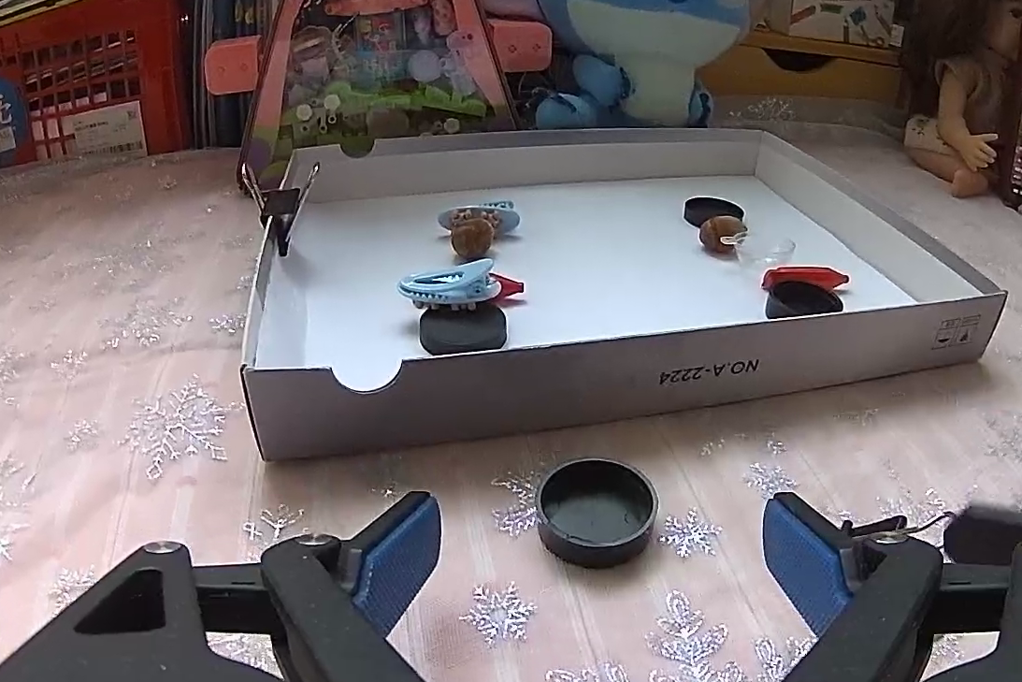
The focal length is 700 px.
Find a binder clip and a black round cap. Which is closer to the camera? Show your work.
Binder clip: at (287, 207), depth ≈ 28.1 cm
Black round cap: at (598, 511), depth ≈ 19.4 cm
Comparison: 19.4 < 28.1
Answer: black round cap
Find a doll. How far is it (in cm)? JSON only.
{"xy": [977, 93], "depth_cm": 52.4}
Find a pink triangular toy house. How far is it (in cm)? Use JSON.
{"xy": [374, 8], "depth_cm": 37.1}
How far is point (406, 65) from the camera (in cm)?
39.3
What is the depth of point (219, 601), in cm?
8.2
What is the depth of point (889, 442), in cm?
23.7
